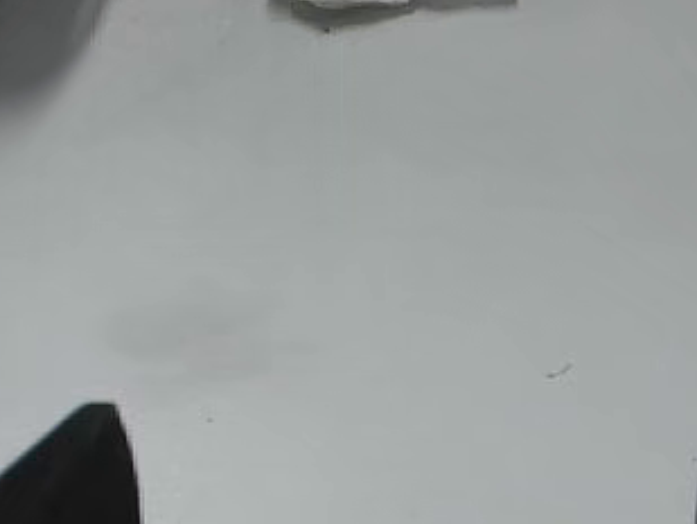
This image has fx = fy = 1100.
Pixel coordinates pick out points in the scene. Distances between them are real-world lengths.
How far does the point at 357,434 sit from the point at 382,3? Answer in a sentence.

It's about 18.4 cm.

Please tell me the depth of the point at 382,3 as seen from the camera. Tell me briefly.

Around 44.1 cm.

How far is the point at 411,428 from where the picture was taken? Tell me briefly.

34.4 cm or so.

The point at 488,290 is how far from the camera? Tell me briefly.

Approximately 36.9 cm.

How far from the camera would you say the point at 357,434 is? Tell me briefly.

Maybe 34.4 cm.

